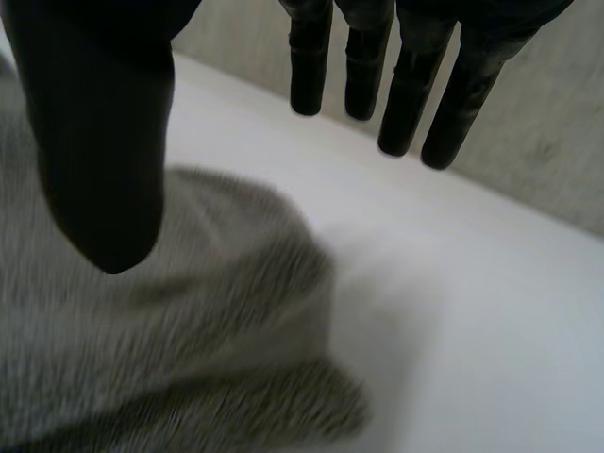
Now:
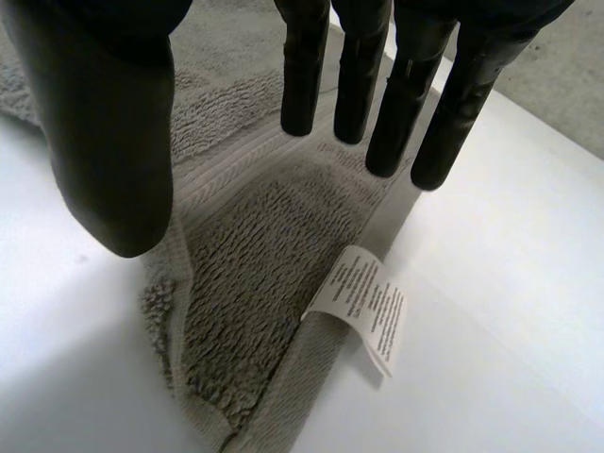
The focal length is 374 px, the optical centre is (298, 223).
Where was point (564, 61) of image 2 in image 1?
[587, 159]
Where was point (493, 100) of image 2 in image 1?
[512, 214]
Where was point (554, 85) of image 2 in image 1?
[581, 186]
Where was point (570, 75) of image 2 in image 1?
[599, 174]
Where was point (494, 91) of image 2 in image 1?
[508, 199]
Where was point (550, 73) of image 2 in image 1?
[573, 173]
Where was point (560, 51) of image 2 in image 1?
[578, 148]
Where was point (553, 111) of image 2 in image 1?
[589, 215]
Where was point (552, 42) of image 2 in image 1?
[566, 140]
